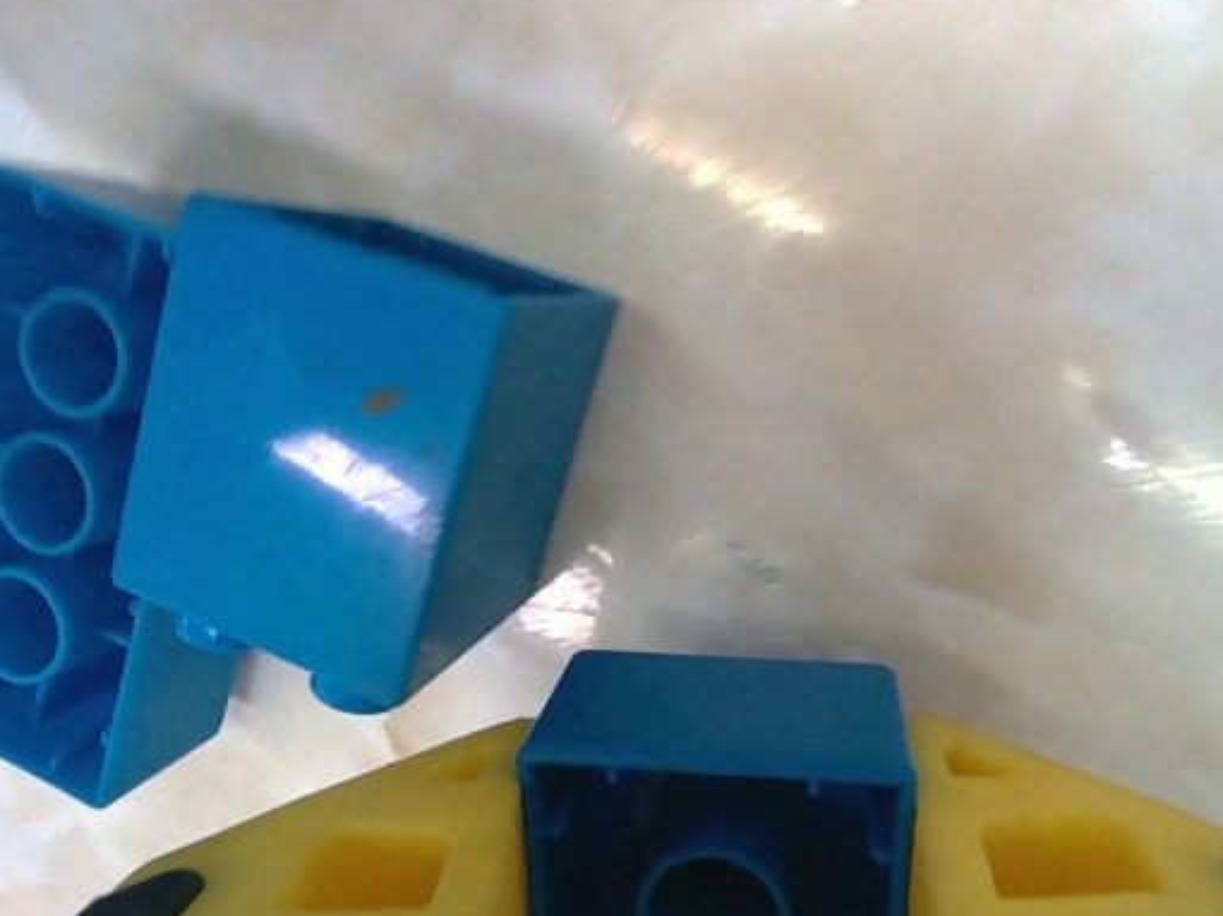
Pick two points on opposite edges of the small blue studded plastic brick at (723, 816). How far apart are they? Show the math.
Real size ≈ 2.9 cm
Edge pixels: (523, 816), (912, 816)
Size in pixels = 912 - 523 = 389 px
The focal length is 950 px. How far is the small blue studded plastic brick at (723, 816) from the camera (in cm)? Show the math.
Distance = focal length × real size / size in pixels = 950 × 2.9 / 389 = 7.1 cm
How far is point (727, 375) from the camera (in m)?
0.10
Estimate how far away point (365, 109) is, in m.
0.11
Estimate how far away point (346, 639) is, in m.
0.08
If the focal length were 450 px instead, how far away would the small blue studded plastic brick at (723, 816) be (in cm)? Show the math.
Distance = focal length × real size / size in pixels = 450 × 2.9 / 389 = 3.4 cm
